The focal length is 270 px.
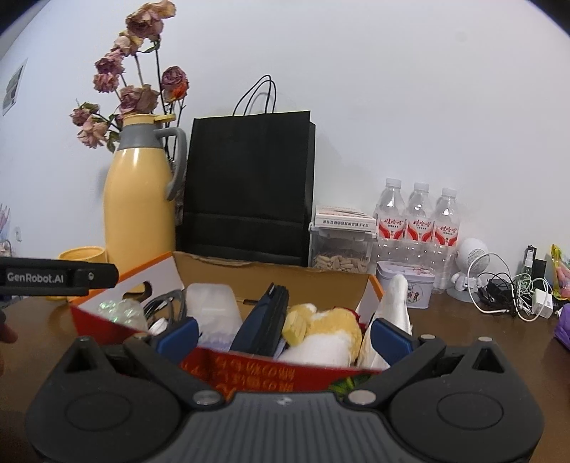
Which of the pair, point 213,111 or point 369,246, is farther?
point 213,111

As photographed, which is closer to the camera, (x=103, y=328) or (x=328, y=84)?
(x=103, y=328)

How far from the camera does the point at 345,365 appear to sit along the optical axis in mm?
216

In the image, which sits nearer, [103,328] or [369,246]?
[103,328]

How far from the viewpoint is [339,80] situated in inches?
19.18

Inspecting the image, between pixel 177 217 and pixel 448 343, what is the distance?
55.0 cm

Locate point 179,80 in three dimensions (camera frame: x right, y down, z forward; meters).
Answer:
(-0.196, -0.324, 0.379)

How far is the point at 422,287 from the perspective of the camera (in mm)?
424

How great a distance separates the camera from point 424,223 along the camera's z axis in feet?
1.563

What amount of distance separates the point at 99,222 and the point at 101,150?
9.63 inches

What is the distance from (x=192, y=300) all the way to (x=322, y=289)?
194 millimetres

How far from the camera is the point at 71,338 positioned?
0.250m

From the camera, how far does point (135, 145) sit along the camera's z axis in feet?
1.214

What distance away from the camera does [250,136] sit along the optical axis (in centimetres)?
45.9

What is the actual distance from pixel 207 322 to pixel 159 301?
80 mm

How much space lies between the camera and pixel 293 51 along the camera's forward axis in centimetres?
48.7

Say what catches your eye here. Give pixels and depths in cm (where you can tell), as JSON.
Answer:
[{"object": "white tissue", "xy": [395, 306], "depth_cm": 20.7}, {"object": "cardboard box", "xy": [271, 274], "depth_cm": 40.2}, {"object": "clear plastic case", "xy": [213, 310]}, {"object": "black paper bag", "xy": [249, 185], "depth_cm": 47.9}, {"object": "dark blue pouch", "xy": [265, 320], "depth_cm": 21.8}]

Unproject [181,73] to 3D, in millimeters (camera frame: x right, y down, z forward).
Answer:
(-195, -345, 381)
